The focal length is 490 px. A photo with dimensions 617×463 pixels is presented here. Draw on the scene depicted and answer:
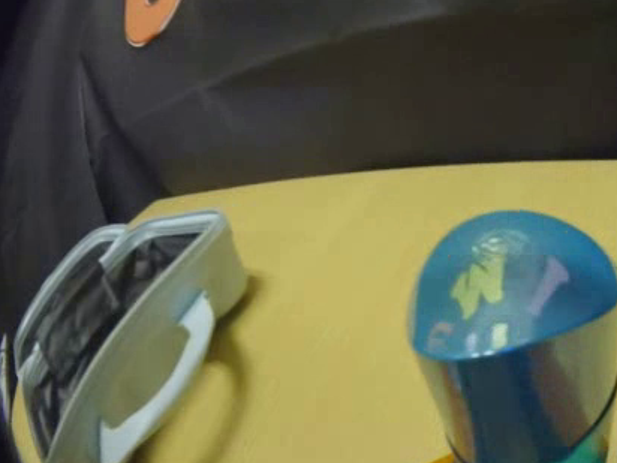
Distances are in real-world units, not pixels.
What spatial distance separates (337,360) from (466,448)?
0.210 metres

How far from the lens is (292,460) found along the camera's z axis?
0.756 feet

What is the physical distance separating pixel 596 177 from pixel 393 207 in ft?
0.667

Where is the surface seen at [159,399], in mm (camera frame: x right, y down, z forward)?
(-86, 88, 221)

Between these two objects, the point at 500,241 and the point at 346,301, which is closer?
the point at 500,241

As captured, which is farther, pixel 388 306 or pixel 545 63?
pixel 545 63

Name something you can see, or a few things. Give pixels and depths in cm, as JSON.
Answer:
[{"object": "teal bottle", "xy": [520, 378], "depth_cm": 6.4}]

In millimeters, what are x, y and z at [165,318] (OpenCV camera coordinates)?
(-100, 59, 300)

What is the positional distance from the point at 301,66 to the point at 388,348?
42.8cm

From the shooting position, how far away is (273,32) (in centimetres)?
57.0

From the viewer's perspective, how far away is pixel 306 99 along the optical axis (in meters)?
0.594

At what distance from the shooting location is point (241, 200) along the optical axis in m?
0.648

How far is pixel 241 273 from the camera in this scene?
36.9 cm

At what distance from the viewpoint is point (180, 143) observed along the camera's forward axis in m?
0.732

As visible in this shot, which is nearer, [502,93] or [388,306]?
[388,306]

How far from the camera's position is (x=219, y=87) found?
26.20 inches

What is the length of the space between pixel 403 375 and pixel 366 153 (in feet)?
1.288

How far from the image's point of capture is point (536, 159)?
1.545ft
